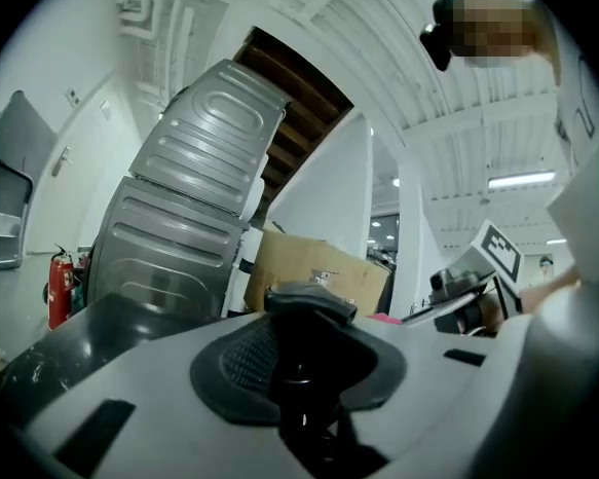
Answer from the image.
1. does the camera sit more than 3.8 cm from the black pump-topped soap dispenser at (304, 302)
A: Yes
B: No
A
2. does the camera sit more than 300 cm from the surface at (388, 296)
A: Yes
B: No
B
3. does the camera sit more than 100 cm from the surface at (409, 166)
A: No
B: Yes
B
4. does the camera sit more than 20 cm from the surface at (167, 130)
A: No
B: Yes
B
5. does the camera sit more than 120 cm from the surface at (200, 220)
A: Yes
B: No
B
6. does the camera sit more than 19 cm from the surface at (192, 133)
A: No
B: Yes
B
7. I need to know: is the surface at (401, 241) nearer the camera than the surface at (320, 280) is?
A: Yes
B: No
B
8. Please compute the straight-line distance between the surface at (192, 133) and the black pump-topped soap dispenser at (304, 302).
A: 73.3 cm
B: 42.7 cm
A
